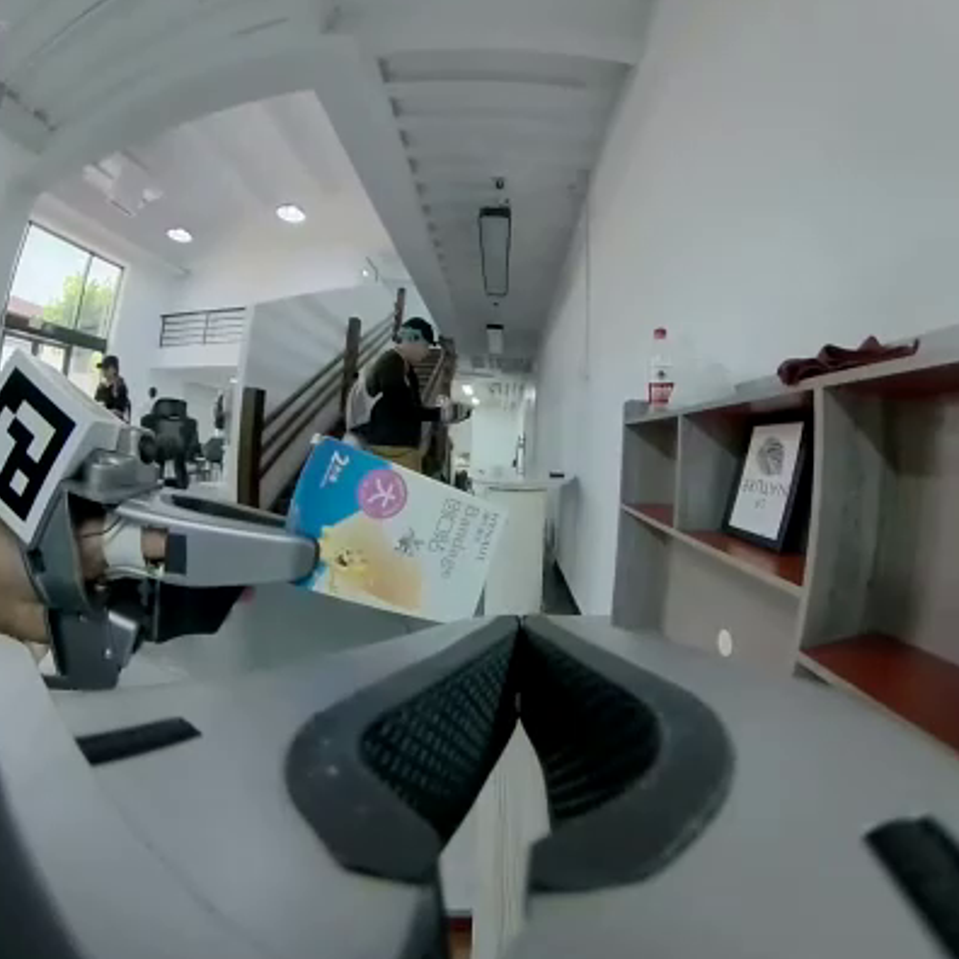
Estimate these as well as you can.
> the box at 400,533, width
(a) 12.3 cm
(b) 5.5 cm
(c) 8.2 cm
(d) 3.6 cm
(c) 8.2 cm
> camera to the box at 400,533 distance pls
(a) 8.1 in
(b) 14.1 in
(a) 8.1 in
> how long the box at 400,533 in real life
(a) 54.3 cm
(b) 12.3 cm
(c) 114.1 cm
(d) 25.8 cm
(b) 12.3 cm
